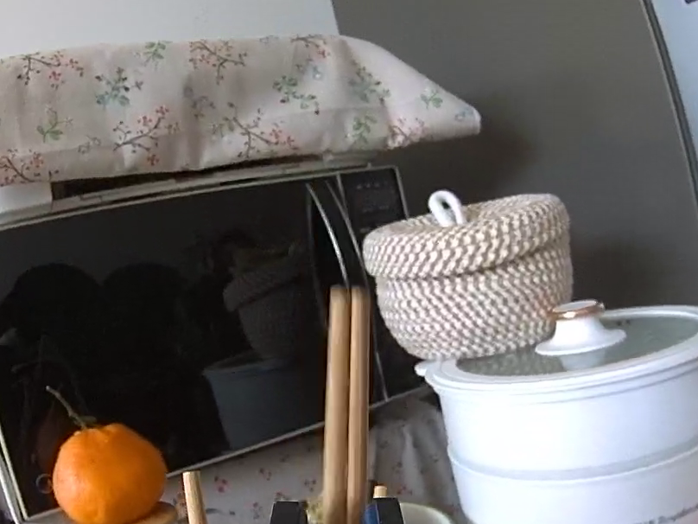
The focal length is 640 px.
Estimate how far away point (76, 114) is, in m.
0.488
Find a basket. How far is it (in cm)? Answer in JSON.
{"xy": [472, 280], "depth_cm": 45.0}
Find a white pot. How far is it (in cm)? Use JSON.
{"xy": [622, 389], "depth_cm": 34.6}
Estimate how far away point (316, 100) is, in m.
0.606
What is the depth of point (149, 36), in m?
0.897
